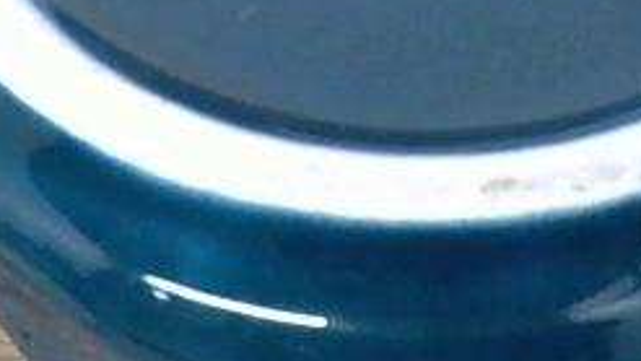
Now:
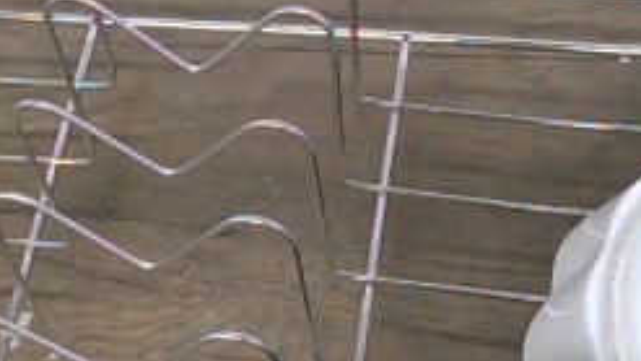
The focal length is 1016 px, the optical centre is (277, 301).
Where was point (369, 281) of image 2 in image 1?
hidden
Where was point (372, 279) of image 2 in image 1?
hidden
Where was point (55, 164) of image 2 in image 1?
out of view
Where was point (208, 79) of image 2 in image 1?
out of view
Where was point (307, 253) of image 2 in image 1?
out of view
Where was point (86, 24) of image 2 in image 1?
out of view
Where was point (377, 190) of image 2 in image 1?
out of view
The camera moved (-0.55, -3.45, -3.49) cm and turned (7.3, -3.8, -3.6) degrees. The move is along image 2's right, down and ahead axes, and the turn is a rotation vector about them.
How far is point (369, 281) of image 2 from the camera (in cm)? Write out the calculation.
In image 1: hidden, so can't triangulate
Depth ≈ 32.7 cm
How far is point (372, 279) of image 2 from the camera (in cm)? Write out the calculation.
In image 1: hidden, so can't triangulate
Depth ≈ 32.7 cm
